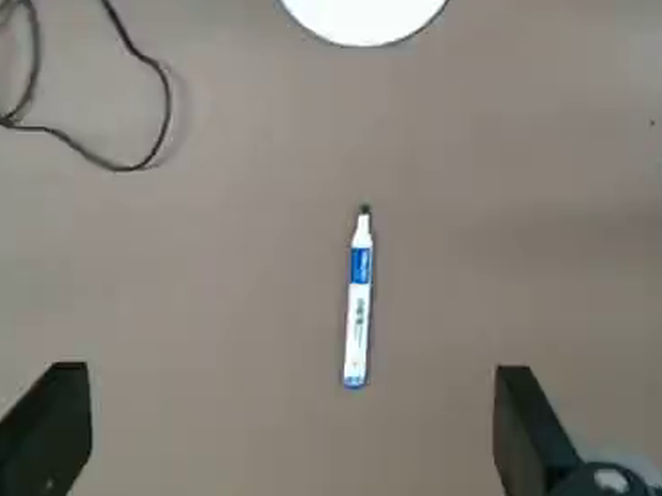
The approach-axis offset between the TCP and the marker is 34.7 centimetres.
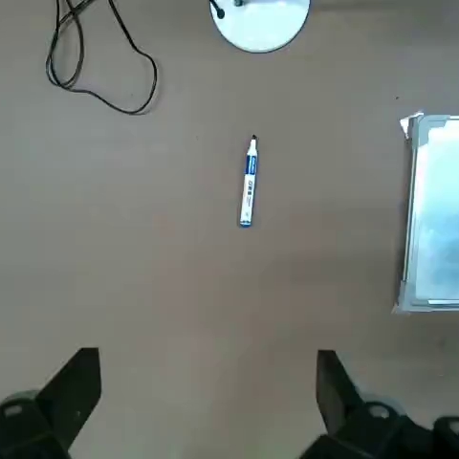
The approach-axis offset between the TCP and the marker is 41.1 centimetres.
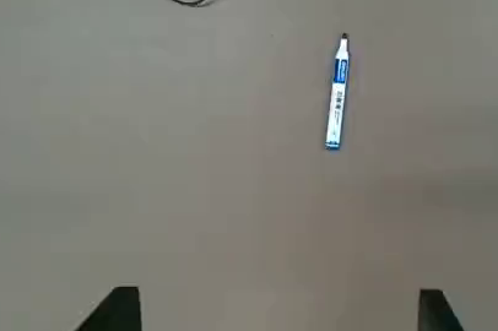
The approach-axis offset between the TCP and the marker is 41.4 centimetres.
